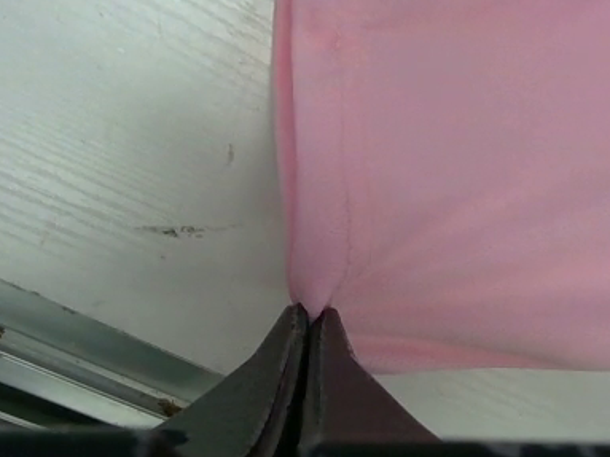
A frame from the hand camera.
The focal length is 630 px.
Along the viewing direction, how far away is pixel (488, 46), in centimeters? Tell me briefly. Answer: The estimated depth of pixel (488, 46) from the camera is 19.2 cm.
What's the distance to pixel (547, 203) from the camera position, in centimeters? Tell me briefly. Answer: The depth of pixel (547, 203) is 19.9 cm.
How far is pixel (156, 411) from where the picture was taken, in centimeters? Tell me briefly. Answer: Looking through the camera, pixel (156, 411) is about 22.1 cm away.
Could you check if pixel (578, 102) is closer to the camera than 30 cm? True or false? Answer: true
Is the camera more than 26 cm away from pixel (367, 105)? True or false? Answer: false
